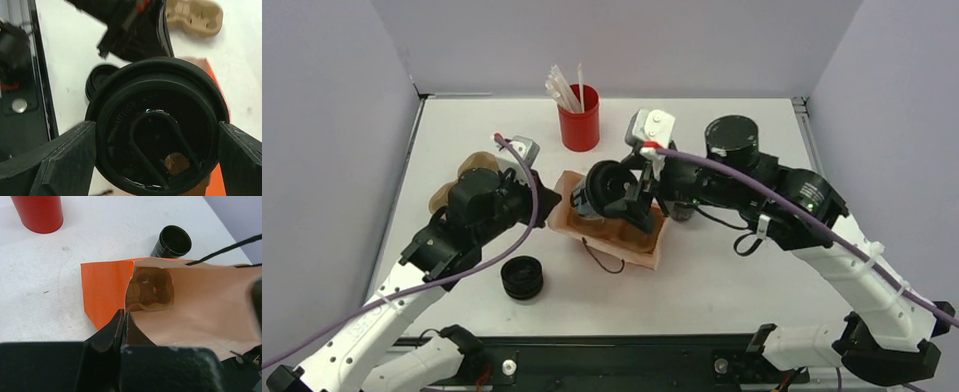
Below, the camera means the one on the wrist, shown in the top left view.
the lidded black takeout coffee cup near [146, 106] physical width = 7.5 centimetres
the lidded black takeout coffee cup near [146, 106] depth value = 13.8 centimetres
